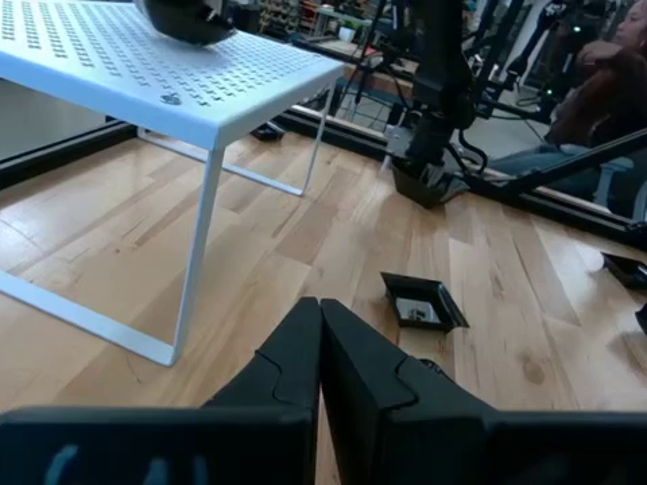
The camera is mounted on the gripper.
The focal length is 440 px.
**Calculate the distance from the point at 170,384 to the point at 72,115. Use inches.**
116.0 in

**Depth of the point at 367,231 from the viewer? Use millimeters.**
Close to 494 mm.

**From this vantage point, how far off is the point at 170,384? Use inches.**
I'd estimate 9.6 in.

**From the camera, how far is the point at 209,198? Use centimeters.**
Depth: 20.7 cm.

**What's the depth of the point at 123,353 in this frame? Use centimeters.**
Approximately 25.1 cm.

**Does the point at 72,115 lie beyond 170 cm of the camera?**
yes

